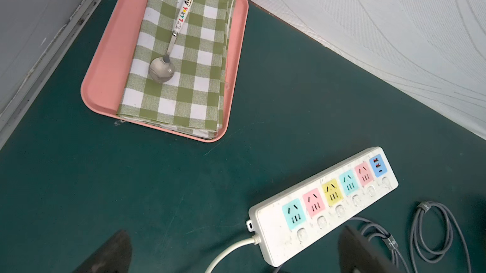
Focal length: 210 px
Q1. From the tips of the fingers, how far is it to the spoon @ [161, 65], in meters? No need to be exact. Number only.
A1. 0.29

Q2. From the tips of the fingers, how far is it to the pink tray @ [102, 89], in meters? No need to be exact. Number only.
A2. 0.30

